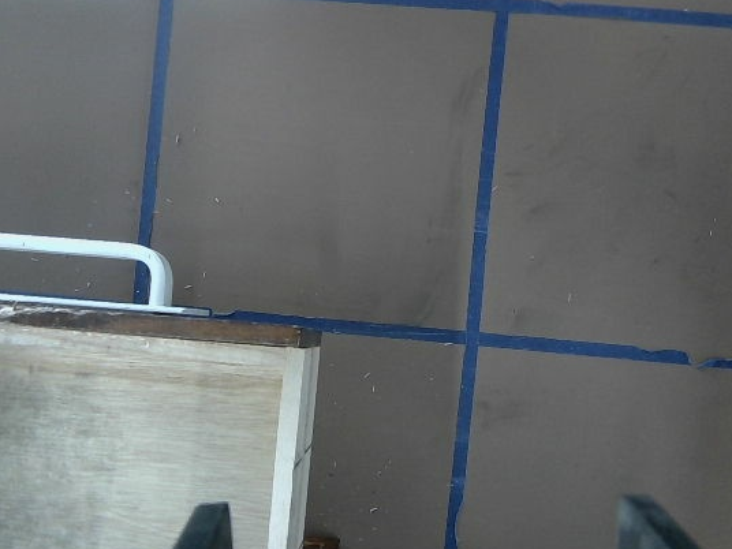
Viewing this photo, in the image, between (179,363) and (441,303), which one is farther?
(441,303)

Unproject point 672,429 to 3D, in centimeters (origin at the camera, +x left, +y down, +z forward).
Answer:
(-21.9, 11.1, 45.0)

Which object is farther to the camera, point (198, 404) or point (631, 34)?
point (631, 34)

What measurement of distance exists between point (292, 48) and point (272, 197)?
10.8cm

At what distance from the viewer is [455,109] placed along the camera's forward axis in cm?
45.7

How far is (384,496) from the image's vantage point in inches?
18.10

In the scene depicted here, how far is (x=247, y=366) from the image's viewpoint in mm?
343

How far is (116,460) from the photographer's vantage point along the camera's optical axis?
345 mm

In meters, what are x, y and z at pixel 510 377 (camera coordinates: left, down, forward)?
(-0.104, 0.074, 0.455)

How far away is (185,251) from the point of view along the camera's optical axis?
1.535 feet

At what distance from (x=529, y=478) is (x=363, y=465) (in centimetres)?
12.0

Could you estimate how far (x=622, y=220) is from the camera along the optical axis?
1.480 feet

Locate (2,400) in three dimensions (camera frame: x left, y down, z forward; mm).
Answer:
(202, 70, 352)

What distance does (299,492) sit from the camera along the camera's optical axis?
0.322 m

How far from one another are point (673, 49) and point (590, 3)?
6.7 cm

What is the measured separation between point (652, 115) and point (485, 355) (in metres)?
0.208

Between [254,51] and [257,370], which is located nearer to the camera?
[257,370]

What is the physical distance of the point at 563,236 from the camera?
17.85 inches

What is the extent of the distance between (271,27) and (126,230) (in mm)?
182

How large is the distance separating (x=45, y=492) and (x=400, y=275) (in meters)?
0.259

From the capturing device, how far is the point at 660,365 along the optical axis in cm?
45.0
